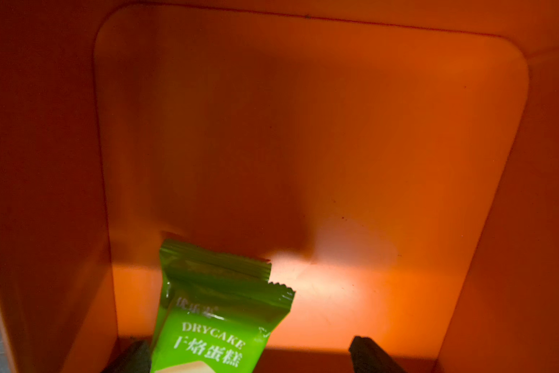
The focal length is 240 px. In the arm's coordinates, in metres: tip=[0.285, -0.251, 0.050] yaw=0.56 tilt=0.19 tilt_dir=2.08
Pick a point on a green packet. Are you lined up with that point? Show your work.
Green packet: at (203, 358)
Going straight down, the gripper lands at: (251, 338)
Gap right in the image ≈ -0.020 m
Gap up in the image ≈ -0.010 m
Image right, in the arm's axes = (cos(yaw), sin(yaw)) = (cos(0.56), sin(0.56)) = (0.847, 0.531)
Image up, in the arm's axes = (-sin(yaw), cos(yaw)) = (-0.531, 0.847)
Move = gap right × image right + gap up × image up = -0.020 × (0.847, 0.531) + (-0.010) × (-0.531, 0.847) = (-0.012, -0.019) m
New position = tip + move = (0.285, -0.251) + (-0.012, -0.019) = (0.273, -0.270) m
Distance to move = √((-0.012)² + (-0.019)²) = 0.022 m
Lined up (within 0.02 m)? 0.022 ≥ 0.02, so no
